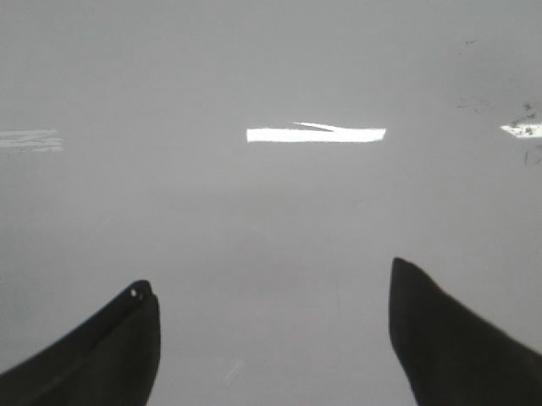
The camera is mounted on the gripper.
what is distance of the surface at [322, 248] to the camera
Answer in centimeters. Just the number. 39.8
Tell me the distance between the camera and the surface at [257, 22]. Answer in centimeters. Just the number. 38.6
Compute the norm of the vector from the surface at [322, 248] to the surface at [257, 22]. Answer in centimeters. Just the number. 21.9
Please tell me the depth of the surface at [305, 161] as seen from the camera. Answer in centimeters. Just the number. 39.3
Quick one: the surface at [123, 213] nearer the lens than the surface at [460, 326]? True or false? false
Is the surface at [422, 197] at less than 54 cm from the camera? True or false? true
